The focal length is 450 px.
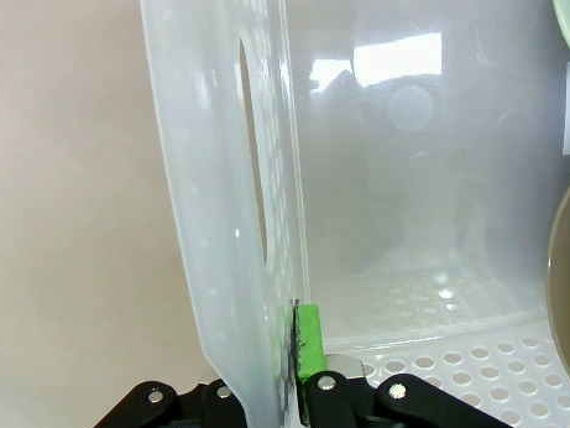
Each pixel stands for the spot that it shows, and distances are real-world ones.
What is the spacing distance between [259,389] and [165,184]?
4.42 inches

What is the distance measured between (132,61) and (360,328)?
6.51 inches

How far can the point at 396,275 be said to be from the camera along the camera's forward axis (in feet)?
0.696

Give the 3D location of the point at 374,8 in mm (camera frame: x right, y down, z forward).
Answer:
(37, -83, 166)

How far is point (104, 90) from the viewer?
16.9cm

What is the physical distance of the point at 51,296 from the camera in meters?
0.215

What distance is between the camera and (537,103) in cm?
17.9

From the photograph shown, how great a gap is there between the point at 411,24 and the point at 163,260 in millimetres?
149

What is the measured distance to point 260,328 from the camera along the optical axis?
9.1 cm

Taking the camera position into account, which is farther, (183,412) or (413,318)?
(413,318)

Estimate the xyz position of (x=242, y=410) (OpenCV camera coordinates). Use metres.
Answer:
(-0.009, 0.043, 0.093)

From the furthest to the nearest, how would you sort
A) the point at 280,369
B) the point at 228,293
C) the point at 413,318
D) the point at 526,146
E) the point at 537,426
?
the point at 413,318, the point at 526,146, the point at 537,426, the point at 280,369, the point at 228,293

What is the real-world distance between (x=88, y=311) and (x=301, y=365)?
149mm

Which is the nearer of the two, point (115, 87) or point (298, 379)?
point (298, 379)

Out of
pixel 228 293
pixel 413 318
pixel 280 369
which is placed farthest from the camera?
pixel 413 318

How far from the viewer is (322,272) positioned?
21.2 cm

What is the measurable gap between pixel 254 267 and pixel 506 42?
15.7 cm

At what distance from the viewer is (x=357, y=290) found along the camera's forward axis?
0.215 m

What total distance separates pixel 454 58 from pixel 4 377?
0.331 m

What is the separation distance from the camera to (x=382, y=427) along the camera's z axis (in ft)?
0.305

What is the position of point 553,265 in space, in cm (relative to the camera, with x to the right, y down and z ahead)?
(11.7, 2.3, 17.1)

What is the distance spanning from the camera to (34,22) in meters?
0.159

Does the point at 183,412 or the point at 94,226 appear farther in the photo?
the point at 94,226
